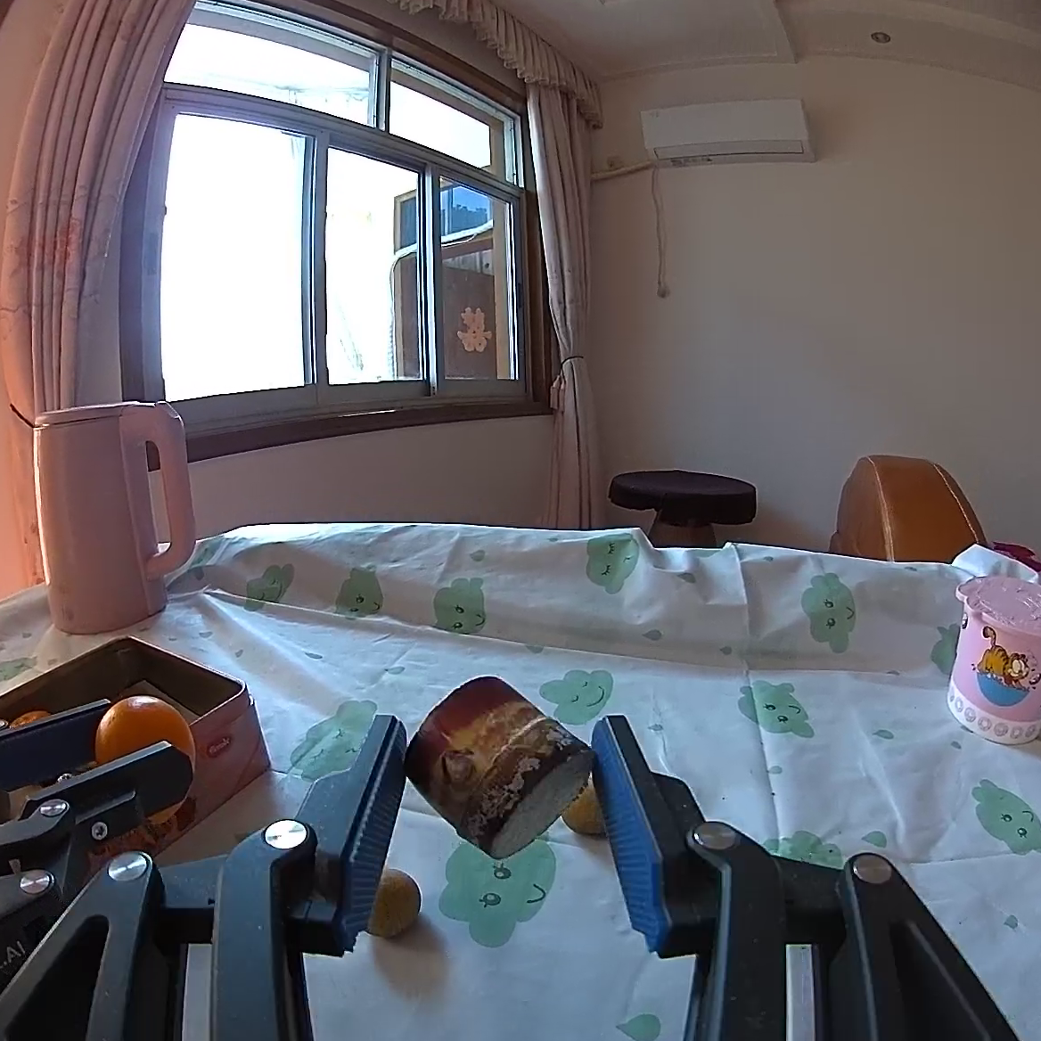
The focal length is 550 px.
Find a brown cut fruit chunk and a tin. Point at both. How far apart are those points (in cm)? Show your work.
Brown cut fruit chunk: pixel (500, 776), depth: about 10.2 cm
Tin: pixel (220, 733), depth: about 23.5 cm
Gap across the image: about 13.8 cm
Depth gap = 23.5 - 10.2 = 13.3 cm
Total distance = sqrt(gap across the image^2 + depth gap^2) = sqrt(13.8^2 + 13.3^2) = 19.2 cm
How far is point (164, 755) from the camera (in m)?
0.125
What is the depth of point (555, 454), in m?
2.391
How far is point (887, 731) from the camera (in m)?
0.261
